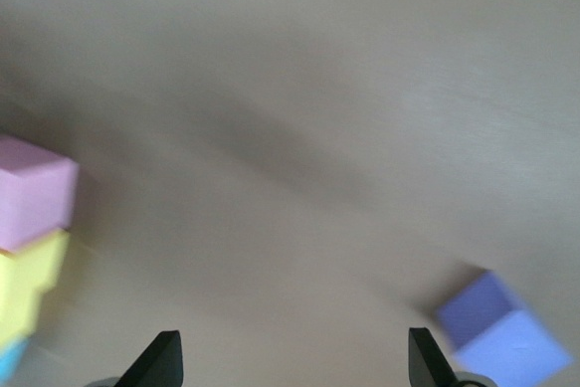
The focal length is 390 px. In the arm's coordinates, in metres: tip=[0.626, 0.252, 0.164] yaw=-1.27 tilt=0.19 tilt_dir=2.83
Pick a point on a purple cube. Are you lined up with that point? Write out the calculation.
Purple cube: at (500, 342)
Spot straight below the gripper: (326, 214)
Error right in the picture ≈ 0.131 m
Error up in the picture ≈ -0.078 m
Picture right, in the arm's axes = (cos(yaw), sin(yaw)) = (cos(-1.27), sin(-1.27)) = (0.296, -0.955)
Picture up, in the arm's axes = (-sin(yaw), cos(yaw)) = (0.955, 0.296)
Move = error right × picture right + error up × picture up = 0.131 × (0.296, -0.955) + (-0.078) × (0.955, 0.296) = (-0.036, -0.148) m
New position = tip + move = (0.626, 0.252) + (-0.036, -0.148) = (0.590, 0.104) m
Length of the move = √((-0.036)² + (-0.148)²) = 0.152 m
Lined up (within 0.02 m)? 0.152 ≥ 0.02, so no
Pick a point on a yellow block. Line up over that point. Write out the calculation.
Yellow block: at (30, 271)
Spot straight below the gripper: (326, 214)
Error right in the picture ≈ -0.259 m
Error up in the picture ≈ -0.048 m
Picture right, in the arm's axes = (cos(yaw), sin(yaw)) = (cos(-1.27), sin(-1.27)) = (0.296, -0.955)
Picture up, in the arm's axes = (-sin(yaw), cos(yaw)) = (0.955, 0.296)
Move = error right × picture right + error up × picture up = -0.259 × (0.296, -0.955) + (-0.048) × (0.955, 0.296) = (-0.123, 0.233) m
New position = tip + move = (0.626, 0.252) + (-0.123, 0.233) = (0.503, 0.485) m
Length of the move = √((-0.123)² + 0.233²) = 0.263 m
Lined up already (within 0.02 m)? 0.263 ≥ 0.02, so no
